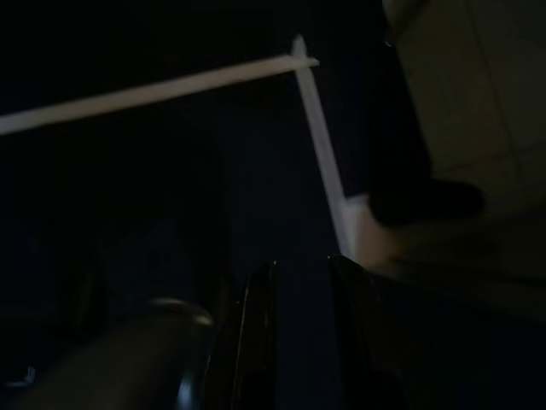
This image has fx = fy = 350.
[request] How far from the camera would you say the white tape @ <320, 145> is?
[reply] 56 cm
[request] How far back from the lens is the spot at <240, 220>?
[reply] 56 cm
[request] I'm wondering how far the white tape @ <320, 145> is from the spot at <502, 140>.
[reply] 31 cm
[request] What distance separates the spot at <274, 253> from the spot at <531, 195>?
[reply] 45 cm
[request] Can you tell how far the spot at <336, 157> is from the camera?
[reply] 56 cm
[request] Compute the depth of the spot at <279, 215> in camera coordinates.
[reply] 56 cm
